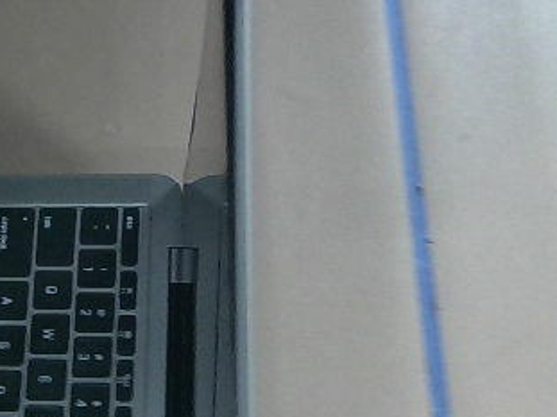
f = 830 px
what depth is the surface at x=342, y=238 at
It's roughly 43.1 centimeters from the lens.
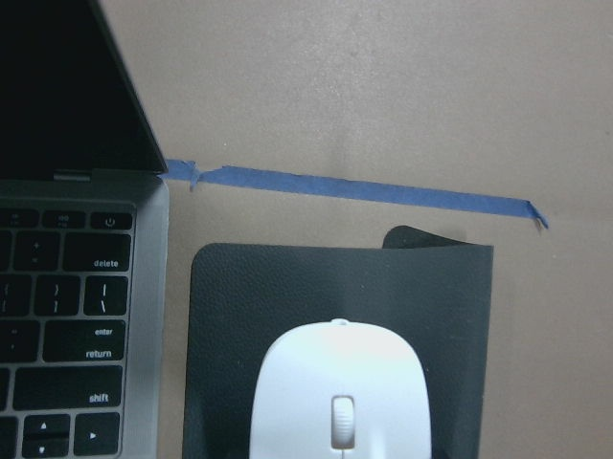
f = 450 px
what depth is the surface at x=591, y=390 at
It's roughly 23.5 centimeters from the lens.
